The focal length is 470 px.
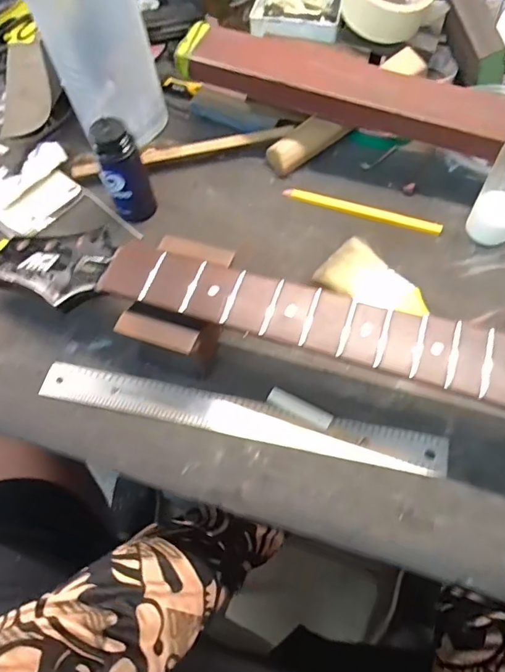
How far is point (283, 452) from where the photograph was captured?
1.189 ft

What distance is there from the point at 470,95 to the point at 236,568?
502 millimetres

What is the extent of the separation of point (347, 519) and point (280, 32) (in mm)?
514

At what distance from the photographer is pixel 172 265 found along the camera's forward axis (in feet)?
1.198

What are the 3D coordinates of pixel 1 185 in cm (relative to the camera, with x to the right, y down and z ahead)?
(-26.3, -15.8, 49.8)

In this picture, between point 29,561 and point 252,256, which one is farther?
point 29,561

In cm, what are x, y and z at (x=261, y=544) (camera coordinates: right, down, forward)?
(0.8, 19.6, 44.6)

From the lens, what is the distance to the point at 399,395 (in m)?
0.376

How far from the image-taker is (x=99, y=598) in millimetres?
339

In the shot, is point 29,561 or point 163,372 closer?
point 163,372

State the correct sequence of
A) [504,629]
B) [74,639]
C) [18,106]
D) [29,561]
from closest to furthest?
[74,639] < [504,629] < [29,561] < [18,106]

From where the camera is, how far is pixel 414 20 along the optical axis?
1.639 ft

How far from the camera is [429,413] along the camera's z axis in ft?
1.202

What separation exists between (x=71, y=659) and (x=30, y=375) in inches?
8.52

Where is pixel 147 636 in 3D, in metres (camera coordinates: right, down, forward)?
(-0.076, 0.219, 0.346)

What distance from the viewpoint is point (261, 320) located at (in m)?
0.336

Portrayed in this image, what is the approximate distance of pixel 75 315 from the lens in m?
0.425

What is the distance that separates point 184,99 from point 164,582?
511 mm

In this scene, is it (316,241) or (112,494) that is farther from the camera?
(112,494)

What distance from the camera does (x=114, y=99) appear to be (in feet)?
1.591

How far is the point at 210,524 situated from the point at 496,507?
0.763 feet

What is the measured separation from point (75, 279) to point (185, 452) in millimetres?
165

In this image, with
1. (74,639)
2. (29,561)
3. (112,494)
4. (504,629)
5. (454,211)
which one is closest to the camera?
(74,639)
